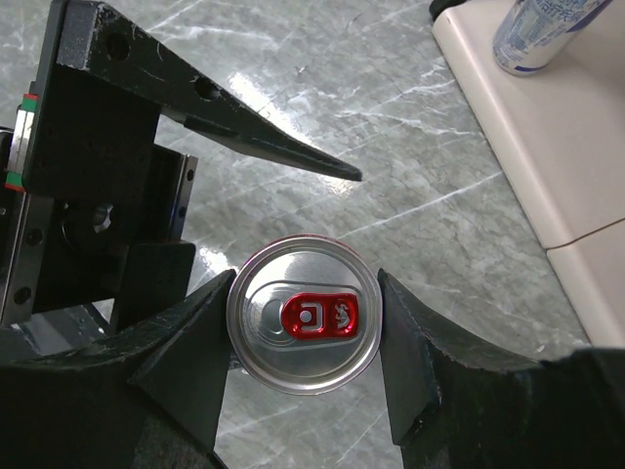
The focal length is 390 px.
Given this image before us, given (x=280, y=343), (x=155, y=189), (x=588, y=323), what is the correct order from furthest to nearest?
(x=588, y=323) → (x=155, y=189) → (x=280, y=343)

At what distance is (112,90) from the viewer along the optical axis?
135 mm

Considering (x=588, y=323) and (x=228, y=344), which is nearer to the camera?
(x=228, y=344)

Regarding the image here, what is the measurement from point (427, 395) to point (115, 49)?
5.10 inches

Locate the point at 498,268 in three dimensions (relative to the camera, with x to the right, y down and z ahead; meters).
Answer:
(0.160, 0.032, 0.342)

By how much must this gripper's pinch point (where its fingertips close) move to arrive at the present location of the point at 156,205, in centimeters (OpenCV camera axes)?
(-7.9, -3.2, 4.8)

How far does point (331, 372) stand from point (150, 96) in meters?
0.111

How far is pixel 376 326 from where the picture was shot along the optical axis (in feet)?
0.406

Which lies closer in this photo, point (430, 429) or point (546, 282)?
point (430, 429)

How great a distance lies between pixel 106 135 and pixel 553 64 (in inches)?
13.95

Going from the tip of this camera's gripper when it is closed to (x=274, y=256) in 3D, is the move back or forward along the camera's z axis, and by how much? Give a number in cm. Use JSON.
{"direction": "back", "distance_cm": 2.5}

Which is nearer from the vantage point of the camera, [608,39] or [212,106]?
[212,106]

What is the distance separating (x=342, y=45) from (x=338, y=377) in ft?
1.119

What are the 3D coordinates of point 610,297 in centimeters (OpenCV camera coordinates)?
(23.5, 5.2, 30.7)

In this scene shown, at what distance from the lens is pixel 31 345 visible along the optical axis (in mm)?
377

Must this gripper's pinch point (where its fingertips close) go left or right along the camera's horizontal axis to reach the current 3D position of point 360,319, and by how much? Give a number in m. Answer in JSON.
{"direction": "right", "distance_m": 0.019}

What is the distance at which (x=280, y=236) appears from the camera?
0.364 meters

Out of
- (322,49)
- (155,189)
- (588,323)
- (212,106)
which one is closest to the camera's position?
(212,106)

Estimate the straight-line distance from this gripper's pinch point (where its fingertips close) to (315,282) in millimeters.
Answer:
25

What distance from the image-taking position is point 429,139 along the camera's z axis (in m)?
0.358

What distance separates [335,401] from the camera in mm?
346

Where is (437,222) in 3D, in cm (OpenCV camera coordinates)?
(10.8, -0.9, 35.1)

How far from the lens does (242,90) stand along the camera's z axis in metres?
0.381

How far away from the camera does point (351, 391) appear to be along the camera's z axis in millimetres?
345

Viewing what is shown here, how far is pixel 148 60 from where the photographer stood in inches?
4.98

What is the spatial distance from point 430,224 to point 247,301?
0.261 m

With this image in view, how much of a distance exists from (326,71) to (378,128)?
0.077m
